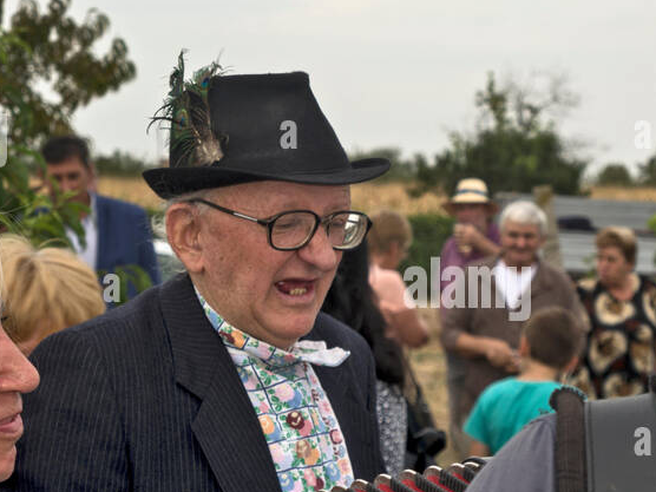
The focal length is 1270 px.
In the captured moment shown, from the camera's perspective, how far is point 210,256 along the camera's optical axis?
3.07 m

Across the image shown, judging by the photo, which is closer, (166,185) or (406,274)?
(166,185)

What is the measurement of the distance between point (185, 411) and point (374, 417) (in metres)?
0.73

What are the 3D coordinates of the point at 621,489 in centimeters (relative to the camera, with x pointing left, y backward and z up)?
(-27, -113, -22)

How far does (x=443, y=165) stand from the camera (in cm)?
3169

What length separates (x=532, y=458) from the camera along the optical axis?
1.18 meters

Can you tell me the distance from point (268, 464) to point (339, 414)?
39 centimetres

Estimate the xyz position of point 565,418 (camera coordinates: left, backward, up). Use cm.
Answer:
(-23, -120, -17)

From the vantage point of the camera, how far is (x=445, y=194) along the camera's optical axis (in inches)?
1187

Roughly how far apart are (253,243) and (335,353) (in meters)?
0.35

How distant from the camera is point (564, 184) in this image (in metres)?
32.8

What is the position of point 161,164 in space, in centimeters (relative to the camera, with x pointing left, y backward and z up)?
(42, -332, 20)

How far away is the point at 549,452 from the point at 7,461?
59.5 inches

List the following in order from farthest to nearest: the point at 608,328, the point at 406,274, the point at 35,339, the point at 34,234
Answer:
the point at 608,328 → the point at 406,274 → the point at 34,234 → the point at 35,339

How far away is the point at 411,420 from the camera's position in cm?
475

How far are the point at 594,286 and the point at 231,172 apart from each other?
240 inches

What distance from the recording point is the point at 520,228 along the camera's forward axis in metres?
8.50

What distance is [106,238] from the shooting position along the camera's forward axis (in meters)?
6.58

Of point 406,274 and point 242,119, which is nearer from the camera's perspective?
point 242,119

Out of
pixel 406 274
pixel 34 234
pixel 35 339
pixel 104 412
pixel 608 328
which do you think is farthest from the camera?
pixel 608 328

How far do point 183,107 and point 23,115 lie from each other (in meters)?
1.87

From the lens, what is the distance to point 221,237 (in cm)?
306
